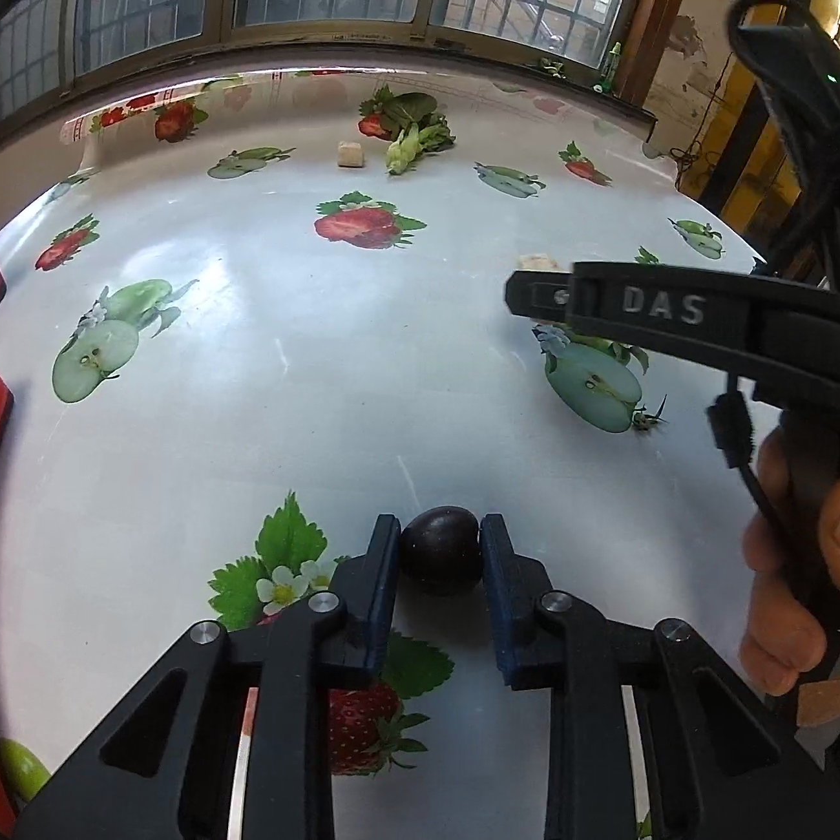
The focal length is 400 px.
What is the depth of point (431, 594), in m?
0.113
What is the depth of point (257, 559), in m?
0.117
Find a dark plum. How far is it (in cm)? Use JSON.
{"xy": [441, 550], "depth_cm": 10.7}
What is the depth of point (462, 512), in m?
0.116
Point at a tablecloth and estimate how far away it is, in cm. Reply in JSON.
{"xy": [265, 420], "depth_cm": 14.7}
